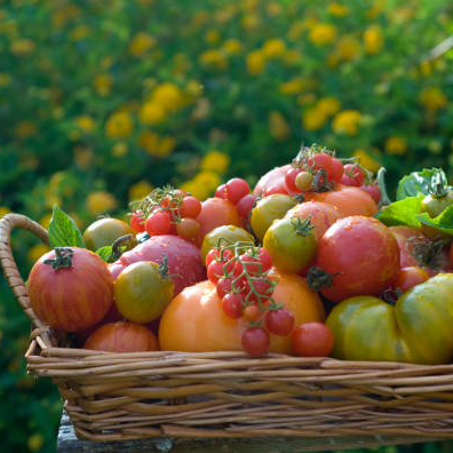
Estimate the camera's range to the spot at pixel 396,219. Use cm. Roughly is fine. 97 cm.
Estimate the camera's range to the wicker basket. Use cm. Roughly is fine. 80 cm.
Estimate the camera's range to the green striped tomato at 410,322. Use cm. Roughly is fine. 83 cm.
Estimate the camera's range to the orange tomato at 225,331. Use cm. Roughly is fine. 84 cm.
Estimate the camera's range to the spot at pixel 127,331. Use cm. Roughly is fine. 86 cm.
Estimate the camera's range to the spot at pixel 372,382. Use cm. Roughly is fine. 80 cm.
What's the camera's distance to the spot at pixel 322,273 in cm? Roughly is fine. 87 cm.
